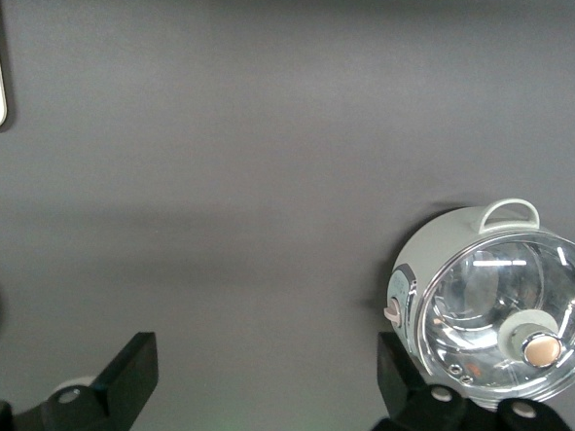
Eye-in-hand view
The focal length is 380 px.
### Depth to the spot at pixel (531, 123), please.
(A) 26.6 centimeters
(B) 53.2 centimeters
(B) 53.2 centimeters

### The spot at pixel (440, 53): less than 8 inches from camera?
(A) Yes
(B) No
(B) No

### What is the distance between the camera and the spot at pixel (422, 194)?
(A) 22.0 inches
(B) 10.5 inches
(A) 22.0 inches

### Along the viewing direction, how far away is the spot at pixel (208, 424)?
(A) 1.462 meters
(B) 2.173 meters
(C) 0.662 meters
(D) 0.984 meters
(C) 0.662 meters

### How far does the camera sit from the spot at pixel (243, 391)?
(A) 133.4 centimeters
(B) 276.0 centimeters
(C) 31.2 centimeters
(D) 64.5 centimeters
(D) 64.5 centimeters

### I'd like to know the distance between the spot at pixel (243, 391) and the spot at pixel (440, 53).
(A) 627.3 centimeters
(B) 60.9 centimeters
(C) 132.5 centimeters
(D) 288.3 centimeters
(B) 60.9 centimeters

